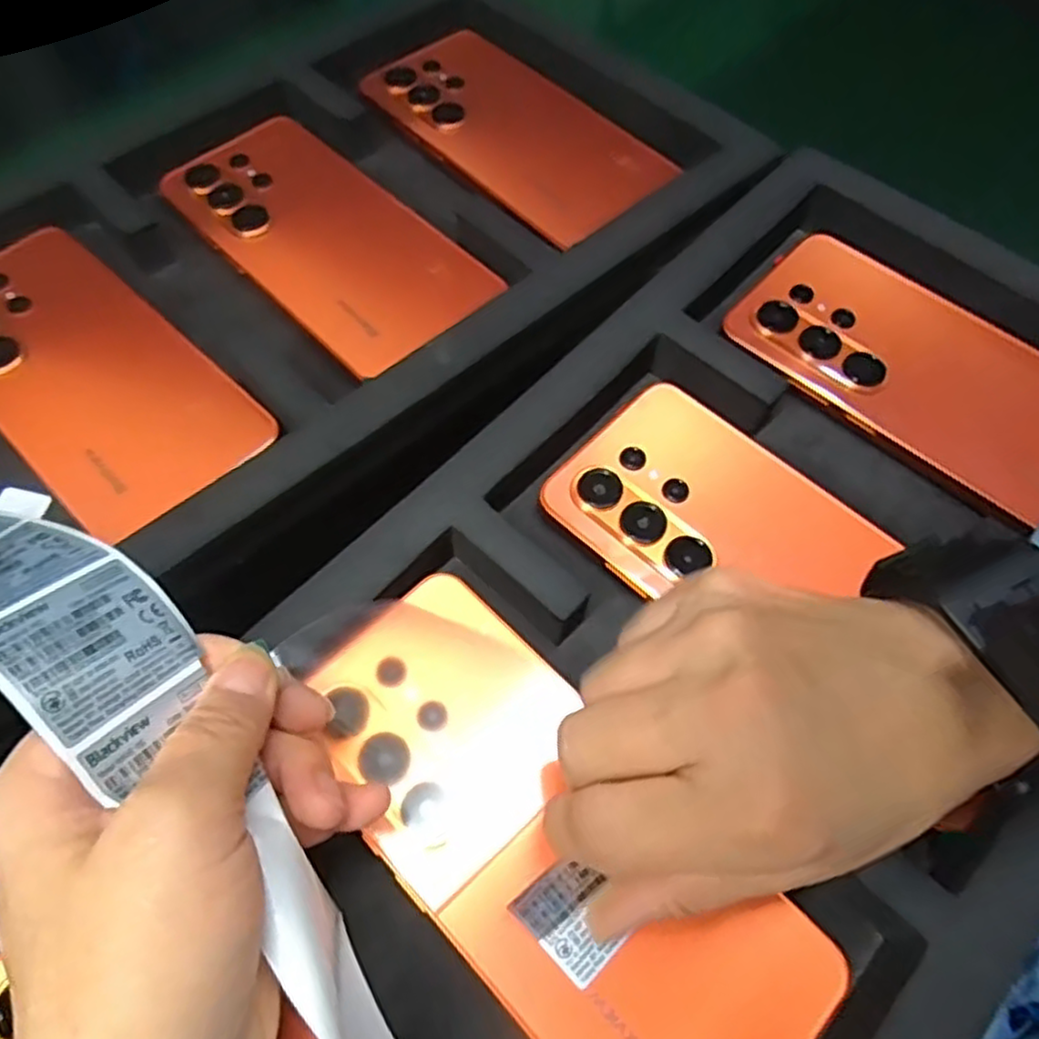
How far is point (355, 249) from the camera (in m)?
0.32
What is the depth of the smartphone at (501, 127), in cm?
34.8
